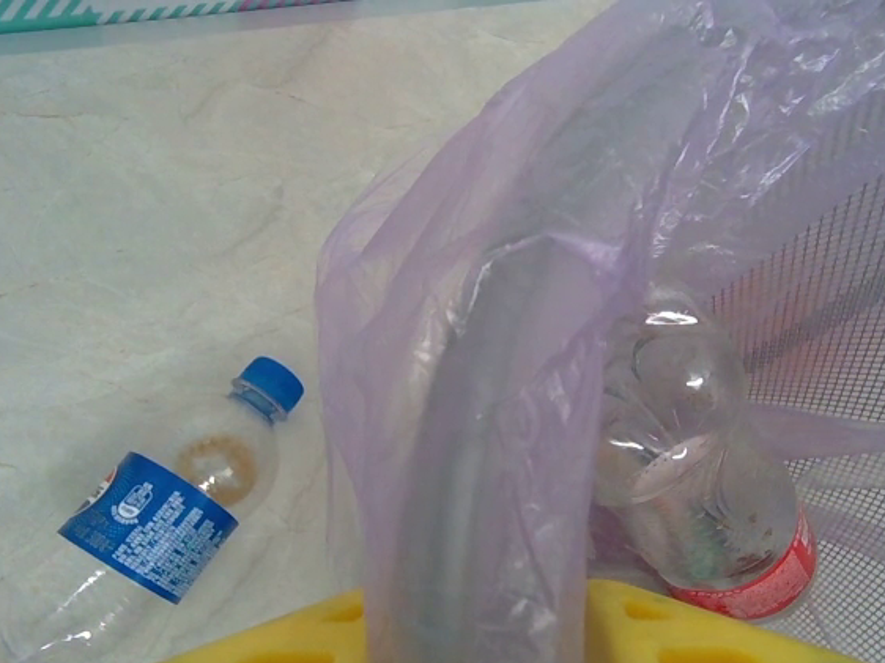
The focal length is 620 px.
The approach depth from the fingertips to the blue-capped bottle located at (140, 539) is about 0.123 metres.
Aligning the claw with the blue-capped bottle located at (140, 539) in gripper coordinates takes 0.138 metres to the left and 0.091 metres down.
